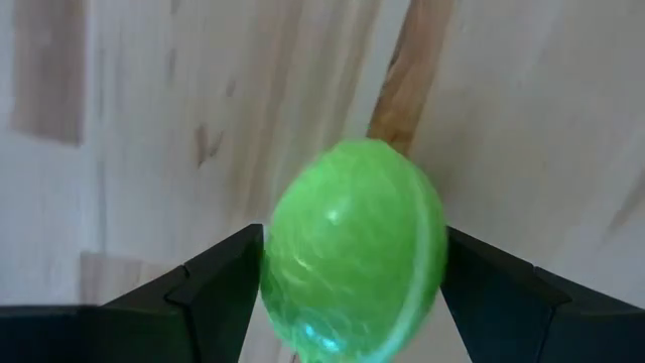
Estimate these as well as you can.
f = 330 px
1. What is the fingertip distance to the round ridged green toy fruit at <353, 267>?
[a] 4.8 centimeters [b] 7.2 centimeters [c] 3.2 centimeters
c
